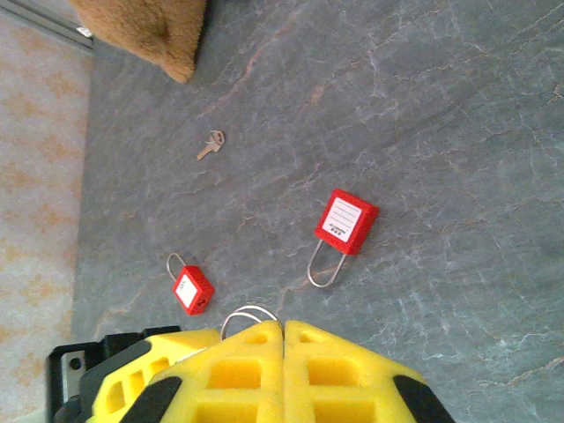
From the lens, the point at (x=426, y=237) is about 26.3 cm away.
The segment joining the point at (x=58, y=325) and the point at (x=200, y=324) has a length of 44.9 cm.
The vector from the point at (x=88, y=269) to the point at (x=426, y=237) has a length of 57.6 cm.
In this image, the depth of the point at (x=332, y=40) is roughly 33.8 cm.
